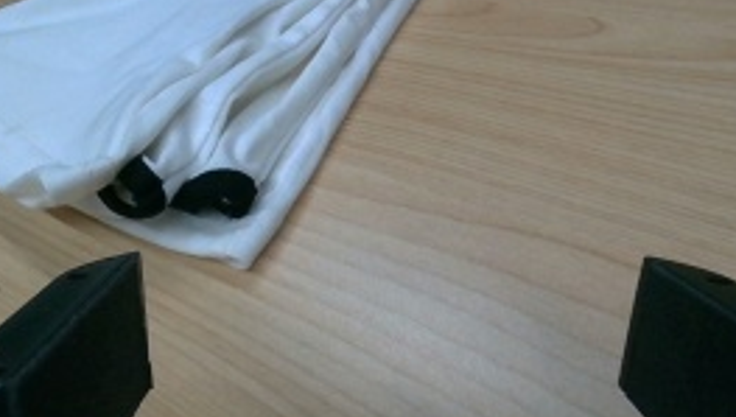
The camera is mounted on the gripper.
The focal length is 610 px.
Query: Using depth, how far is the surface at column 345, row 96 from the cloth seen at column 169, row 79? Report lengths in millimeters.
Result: around 59 millimeters
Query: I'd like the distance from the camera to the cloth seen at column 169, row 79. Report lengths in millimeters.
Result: around 193 millimeters
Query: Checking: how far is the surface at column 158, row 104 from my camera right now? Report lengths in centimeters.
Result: around 18.5 centimeters
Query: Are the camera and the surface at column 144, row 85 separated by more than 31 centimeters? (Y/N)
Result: N
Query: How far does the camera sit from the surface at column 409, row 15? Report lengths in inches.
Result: around 9.9 inches
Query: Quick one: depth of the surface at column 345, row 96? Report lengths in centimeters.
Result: around 21.3 centimeters
